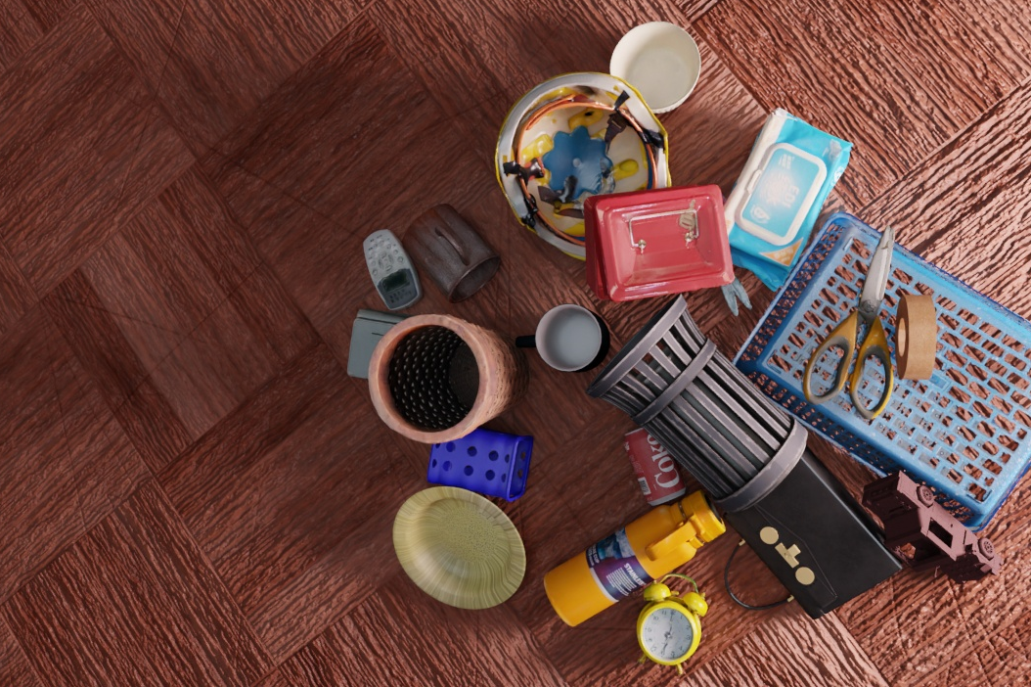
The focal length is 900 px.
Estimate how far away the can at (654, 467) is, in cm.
114.7
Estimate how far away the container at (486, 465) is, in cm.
117.9
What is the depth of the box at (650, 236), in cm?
108.7
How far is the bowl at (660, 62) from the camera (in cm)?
116.7
